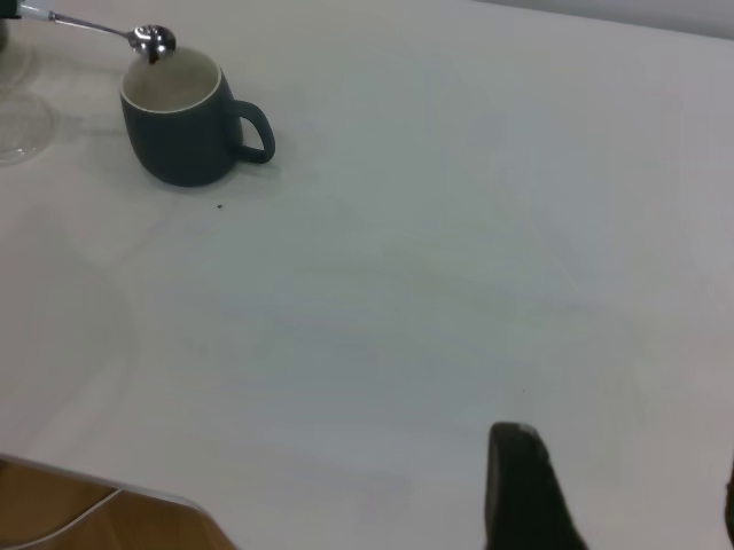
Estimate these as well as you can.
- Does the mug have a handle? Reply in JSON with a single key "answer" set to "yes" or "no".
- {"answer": "yes"}
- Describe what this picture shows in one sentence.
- A spoon is held over a dark mug on a mostly empty white table, with a clear glass object at the left edge and dark gripper parts at the lower right.
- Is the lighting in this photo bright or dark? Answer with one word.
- Bright
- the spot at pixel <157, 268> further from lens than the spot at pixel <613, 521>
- yes
